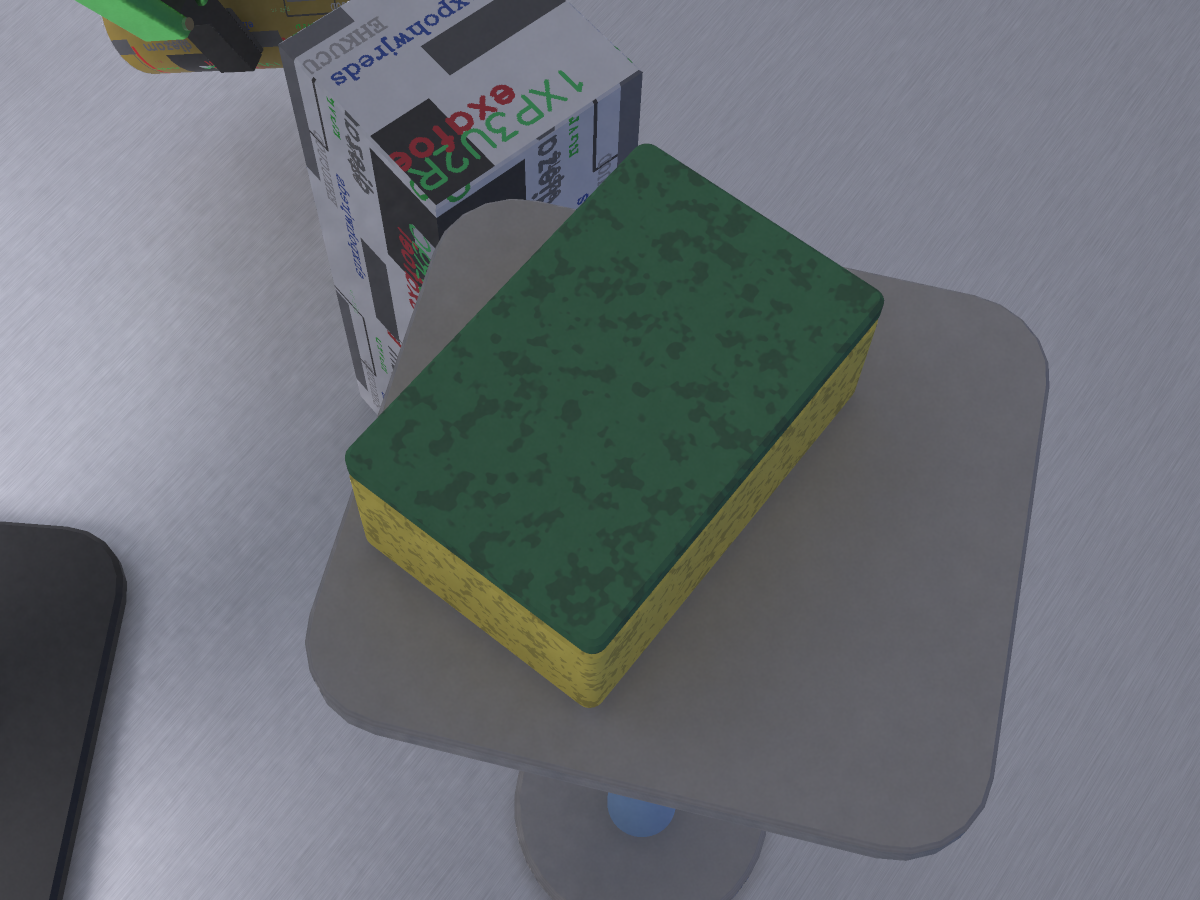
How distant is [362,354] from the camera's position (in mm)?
603

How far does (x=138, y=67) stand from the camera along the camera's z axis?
25.61 inches

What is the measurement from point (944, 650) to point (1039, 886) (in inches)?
10.96

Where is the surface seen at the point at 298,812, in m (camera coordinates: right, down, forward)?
(-0.104, 0.125, 0.577)

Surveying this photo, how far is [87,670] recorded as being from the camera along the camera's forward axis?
0.587 m

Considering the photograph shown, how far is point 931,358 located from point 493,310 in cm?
10.1

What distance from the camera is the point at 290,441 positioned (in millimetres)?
639

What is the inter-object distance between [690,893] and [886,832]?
260mm

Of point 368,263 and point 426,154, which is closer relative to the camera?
point 426,154

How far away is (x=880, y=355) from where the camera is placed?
0.357m

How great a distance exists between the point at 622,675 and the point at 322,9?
0.347 metres

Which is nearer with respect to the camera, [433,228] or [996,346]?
[996,346]

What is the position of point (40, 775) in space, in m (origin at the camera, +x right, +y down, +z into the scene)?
(-0.192, 0.111, 0.571)

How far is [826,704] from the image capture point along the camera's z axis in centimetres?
32.3

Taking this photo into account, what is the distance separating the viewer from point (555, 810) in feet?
1.872

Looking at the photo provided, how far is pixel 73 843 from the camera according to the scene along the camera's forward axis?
1.861 feet
